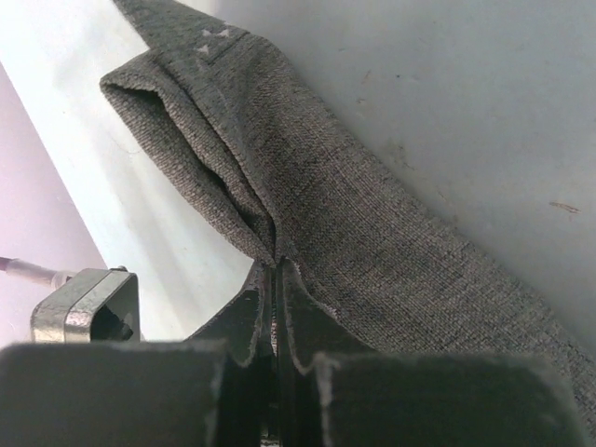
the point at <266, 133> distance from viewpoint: 15.8cm
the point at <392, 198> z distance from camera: 15.3cm
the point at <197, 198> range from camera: 13.1cm
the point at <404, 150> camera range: 14.8cm
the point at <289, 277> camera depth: 12.2cm
